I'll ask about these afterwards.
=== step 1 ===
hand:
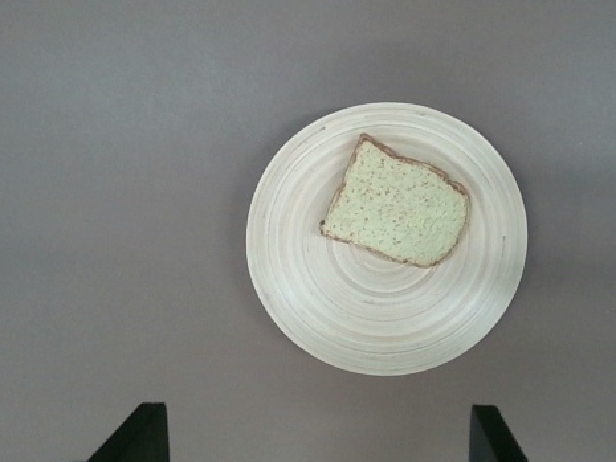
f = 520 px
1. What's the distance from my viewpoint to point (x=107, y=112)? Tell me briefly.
Depth: 59.1cm.
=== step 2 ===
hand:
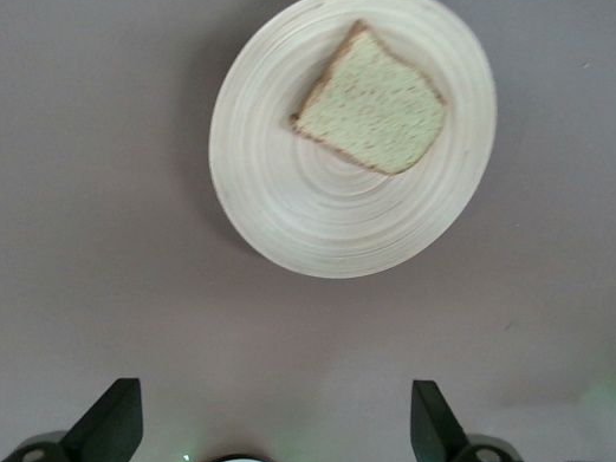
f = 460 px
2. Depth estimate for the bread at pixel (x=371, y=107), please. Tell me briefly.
Estimated at 45.9cm.
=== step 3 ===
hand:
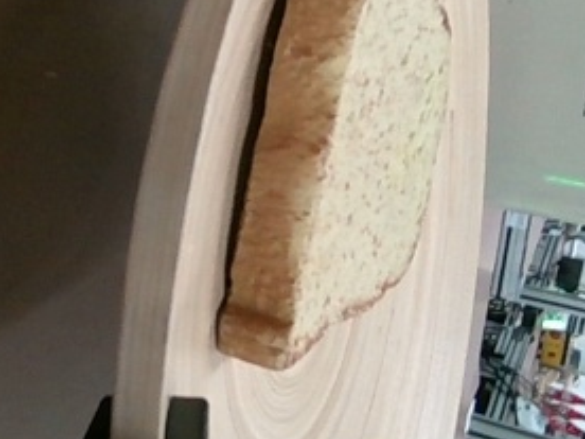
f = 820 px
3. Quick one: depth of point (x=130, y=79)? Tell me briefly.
26.0cm.
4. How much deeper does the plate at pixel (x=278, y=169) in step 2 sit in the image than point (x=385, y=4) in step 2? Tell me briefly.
Estimated 6.7cm.
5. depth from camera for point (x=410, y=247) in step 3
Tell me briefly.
Point (x=410, y=247) in step 3 sits about 26.2cm away.
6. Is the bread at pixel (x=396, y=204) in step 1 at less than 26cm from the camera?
No
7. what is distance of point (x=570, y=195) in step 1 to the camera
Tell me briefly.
About 56.3cm from the camera.
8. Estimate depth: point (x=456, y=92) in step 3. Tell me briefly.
It's 31.6cm away.
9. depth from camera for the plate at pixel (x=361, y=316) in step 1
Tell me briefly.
About 58.9cm.
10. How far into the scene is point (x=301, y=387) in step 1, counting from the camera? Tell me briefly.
About 63.7cm.
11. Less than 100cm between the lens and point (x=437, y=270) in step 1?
Yes
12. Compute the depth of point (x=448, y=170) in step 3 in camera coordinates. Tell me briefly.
Depth: 32.7cm.
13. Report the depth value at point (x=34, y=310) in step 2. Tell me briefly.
It's about 50.1cm away.
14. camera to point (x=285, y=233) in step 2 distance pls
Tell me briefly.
Somewhere near 50.3cm.
